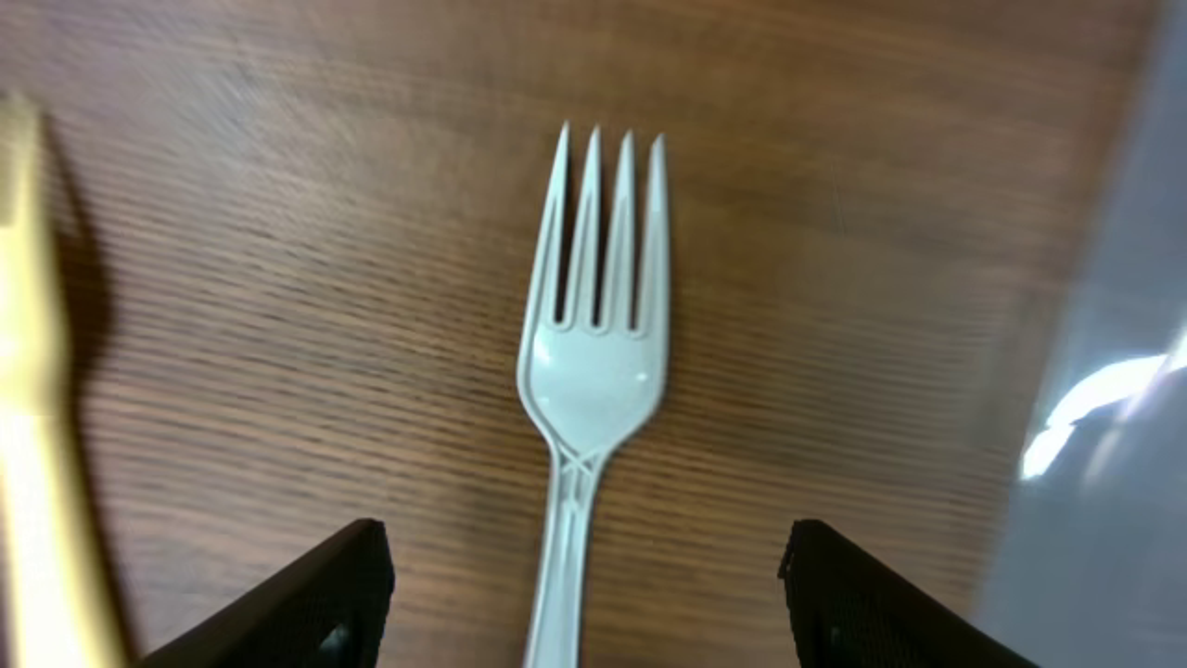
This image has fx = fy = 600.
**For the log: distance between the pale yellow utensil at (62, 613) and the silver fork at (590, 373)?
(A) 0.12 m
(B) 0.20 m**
(A)

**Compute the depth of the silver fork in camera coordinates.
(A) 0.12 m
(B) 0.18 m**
(A)

